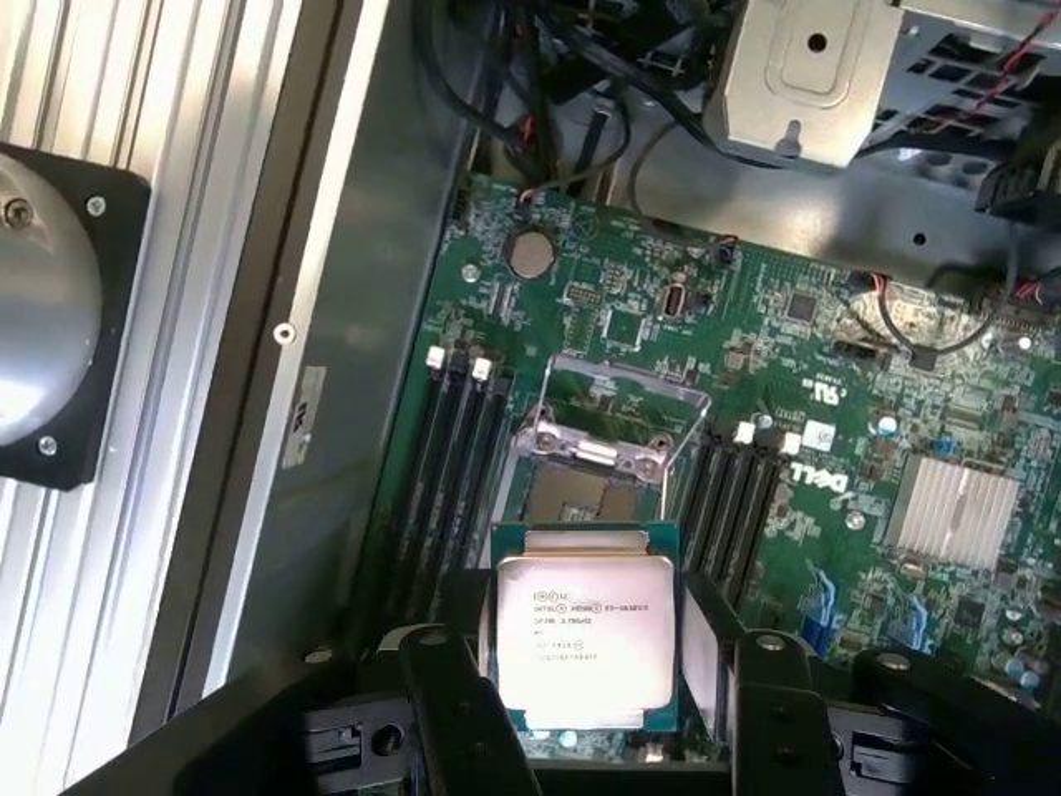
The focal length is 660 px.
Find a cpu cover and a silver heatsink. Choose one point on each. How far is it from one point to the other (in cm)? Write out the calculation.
Cpu cover: pixel (597, 445), depth ≈ 28.4 cm
Silver heatsink: pixel (955, 503), depth ≈ 27.6 cm
Gap in the image plane ≈ 15.5 cm
Depth gap = 28.4 − 27.6 = 0.8 cm
Straight-line distance = √(gap in the image plane² + depth gap²) = √(15.5² + 0.8²) = 15.5 cm
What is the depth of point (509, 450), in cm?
29.2
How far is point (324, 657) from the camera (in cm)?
10.1
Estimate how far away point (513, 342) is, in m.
0.292
